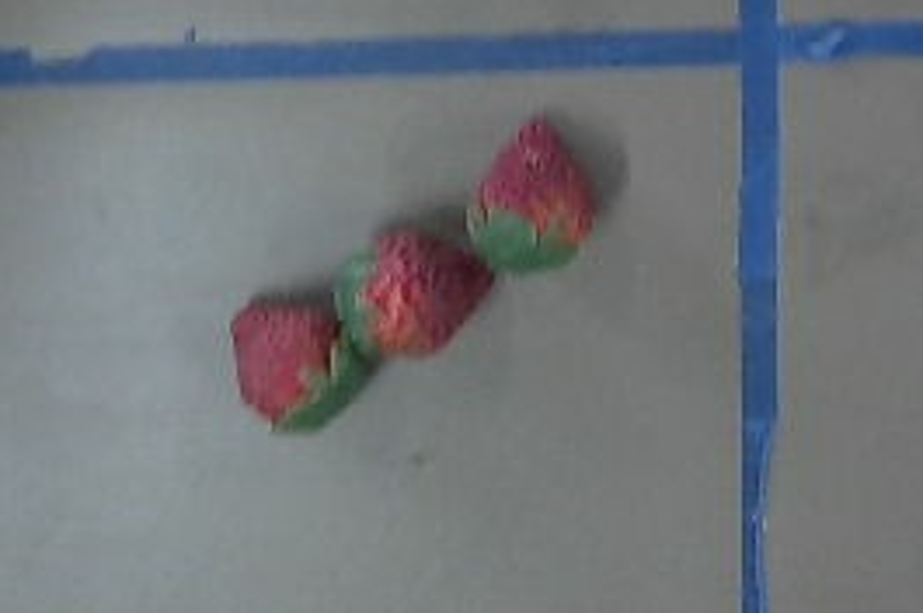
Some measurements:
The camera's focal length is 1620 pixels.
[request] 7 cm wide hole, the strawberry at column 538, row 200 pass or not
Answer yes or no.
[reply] yes
